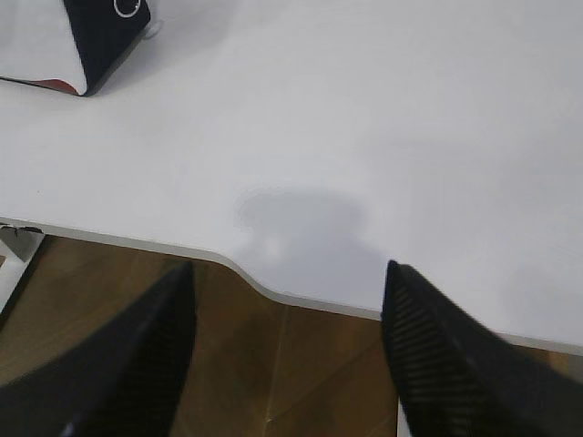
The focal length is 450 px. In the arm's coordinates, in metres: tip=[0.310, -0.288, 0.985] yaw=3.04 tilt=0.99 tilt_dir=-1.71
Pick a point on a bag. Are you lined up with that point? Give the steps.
Bag: pixel (82, 36)
Going straight down, the gripper lands at: (266, 406)
Offset right in the image: about -0.168 m
Offset up in the image: about 0.296 m
Image right, in the arm's axes = (cos(yaw), sin(yaw)) = (cos(3.04), sin(3.04)) = (-0.995, 0.101)
Image up, in the arm's axes = (-sin(yaw), cos(yaw)) = (-0.101, -0.995)
Move = offset right * image right + offset up * image up = -0.168 * (-0.995, 0.101) + 0.296 * (-0.101, -0.995) = (0.137, -0.311) m
Target = tip + move = (0.310, -0.288) + (0.137, -0.311) = (0.447, -0.599) m
Distance to move = sqrt(0.137^2 + (-0.311)^2) = 0.340 m
Lined up (within 0.02 m)? 0.340 >= 0.02, so no
